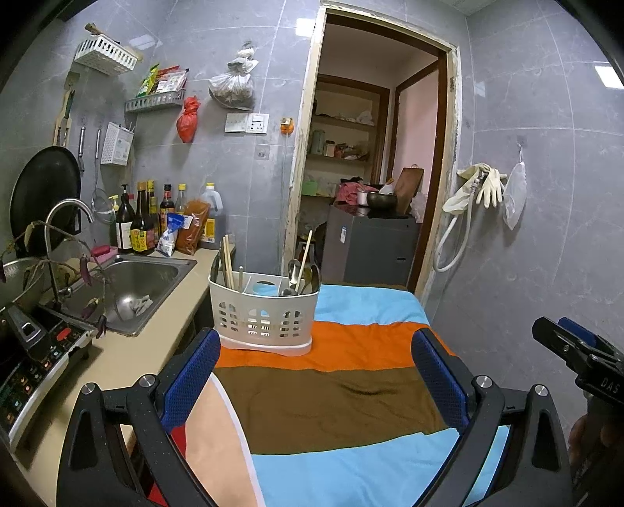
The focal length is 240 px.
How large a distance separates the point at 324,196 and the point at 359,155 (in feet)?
1.79

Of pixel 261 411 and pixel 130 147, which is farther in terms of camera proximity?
pixel 130 147

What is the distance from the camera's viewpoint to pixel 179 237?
0.78 metres

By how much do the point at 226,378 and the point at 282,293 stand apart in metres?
0.17

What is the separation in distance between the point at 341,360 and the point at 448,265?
0.87 metres

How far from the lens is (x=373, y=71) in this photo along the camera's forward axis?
67.47 inches

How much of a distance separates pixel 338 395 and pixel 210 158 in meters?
0.92

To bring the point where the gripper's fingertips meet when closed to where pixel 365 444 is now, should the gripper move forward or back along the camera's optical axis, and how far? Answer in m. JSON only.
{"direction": "forward", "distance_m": 0.109}

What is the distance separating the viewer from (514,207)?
624mm

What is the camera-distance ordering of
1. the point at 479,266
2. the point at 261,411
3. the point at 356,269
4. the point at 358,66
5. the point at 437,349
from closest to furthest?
the point at 437,349 < the point at 261,411 < the point at 479,266 < the point at 356,269 < the point at 358,66

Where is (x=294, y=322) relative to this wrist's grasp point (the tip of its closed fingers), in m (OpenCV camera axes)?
(-0.031, 0.062, 0.253)

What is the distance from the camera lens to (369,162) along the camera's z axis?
2116mm

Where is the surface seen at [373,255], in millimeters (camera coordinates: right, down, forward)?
(374, -46, 1452)

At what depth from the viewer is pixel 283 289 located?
41.9cm

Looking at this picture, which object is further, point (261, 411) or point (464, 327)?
point (464, 327)

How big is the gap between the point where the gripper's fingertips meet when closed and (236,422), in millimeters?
238

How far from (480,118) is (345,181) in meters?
1.42

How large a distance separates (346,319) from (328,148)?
1.94 m

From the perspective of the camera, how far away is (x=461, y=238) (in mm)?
1004

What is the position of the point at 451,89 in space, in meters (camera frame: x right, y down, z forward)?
(0.700, -0.875, 0.817)

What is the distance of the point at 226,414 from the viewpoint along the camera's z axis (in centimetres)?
26.2

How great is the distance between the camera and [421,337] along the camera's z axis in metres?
0.10

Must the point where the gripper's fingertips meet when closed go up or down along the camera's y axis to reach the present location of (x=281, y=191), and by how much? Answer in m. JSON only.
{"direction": "up", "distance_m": 0.319}

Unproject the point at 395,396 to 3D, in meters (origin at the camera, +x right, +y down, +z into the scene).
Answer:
(0.129, 0.210, 0.320)

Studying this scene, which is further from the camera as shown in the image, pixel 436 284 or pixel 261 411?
pixel 436 284

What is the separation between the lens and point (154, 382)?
0.06 m

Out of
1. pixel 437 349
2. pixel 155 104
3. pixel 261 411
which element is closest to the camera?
pixel 437 349
